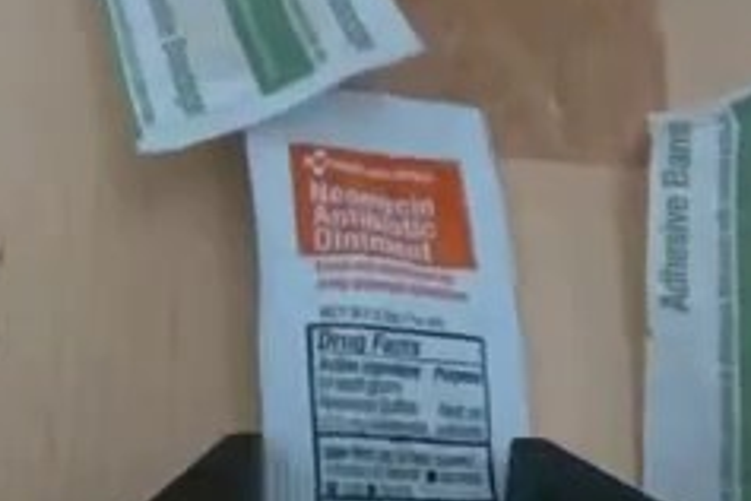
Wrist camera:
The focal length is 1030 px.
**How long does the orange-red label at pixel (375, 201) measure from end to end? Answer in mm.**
19 mm.

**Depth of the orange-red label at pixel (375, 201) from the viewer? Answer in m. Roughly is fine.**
0.11 m.

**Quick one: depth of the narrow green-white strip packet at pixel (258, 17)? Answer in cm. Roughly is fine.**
12 cm.

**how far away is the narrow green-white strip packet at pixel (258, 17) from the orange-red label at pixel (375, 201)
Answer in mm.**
27 mm.

